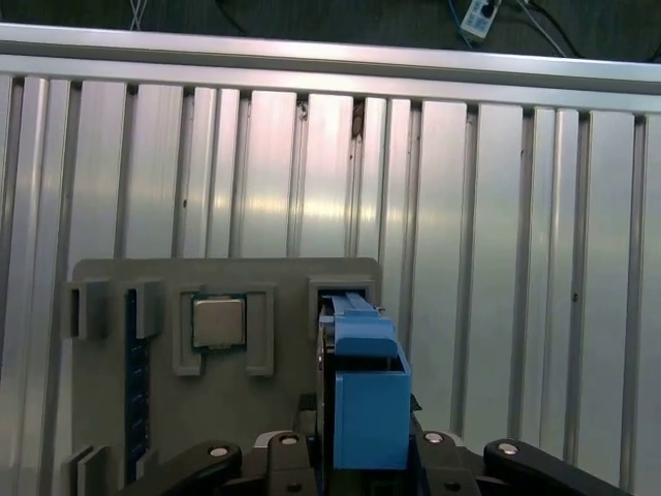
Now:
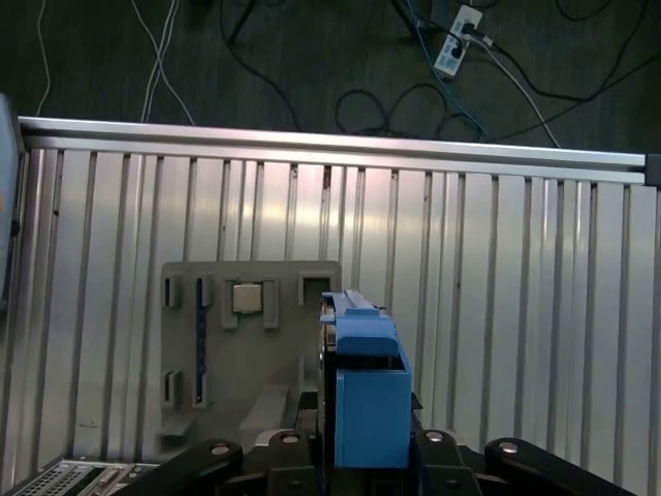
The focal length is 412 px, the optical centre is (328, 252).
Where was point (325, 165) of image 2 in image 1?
[355, 97]
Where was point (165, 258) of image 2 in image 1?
[81, 256]
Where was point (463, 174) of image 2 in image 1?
[583, 116]
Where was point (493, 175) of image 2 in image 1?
[634, 118]
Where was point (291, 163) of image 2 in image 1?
[298, 94]
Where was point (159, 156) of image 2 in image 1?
[74, 81]
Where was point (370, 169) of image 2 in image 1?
[430, 107]
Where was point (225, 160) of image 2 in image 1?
[186, 89]
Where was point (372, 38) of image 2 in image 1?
out of view
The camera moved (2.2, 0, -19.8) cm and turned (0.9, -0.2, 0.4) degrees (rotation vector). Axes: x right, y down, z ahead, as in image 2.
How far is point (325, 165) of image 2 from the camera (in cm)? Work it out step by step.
In image 1: (355, 97)
Lens distortion: small
Corrected for the turn = (355, 97) rotated by (-0.9, 0.2, -0.4) degrees = (355, 104)
Parallax in y = 104 - 165 = -61 px
Pixels from centre = 104 - 252 = -148 px
Depth = (focal length × move down - pixels from centre × move ahead) / parallax = (412 × 0 - (-148) × (-19.8)) / (-61) = (0 - 2930.4) / (-61) = -2930.4 / (-61) = 48.0 cm
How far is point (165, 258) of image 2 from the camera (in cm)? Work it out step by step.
In image 1: (81, 256)
Lens distortion: small
Corrected for the turn = (81, 256) rotated by (-0.9, 0.2, -0.4) degrees = (83, 264)
Parallax in x = 83 - 165 = -82 px
Pixels from centre = 83 - 328 = -245 px
Depth = (focal length × move right - pixels from centre × move ahead) / parallax = (412 × 2.2 - (-245) × (-19.8)) / (-82) = (906.4 - 4851) / (-82) = -3944.6 / (-82) = 48.1 cm
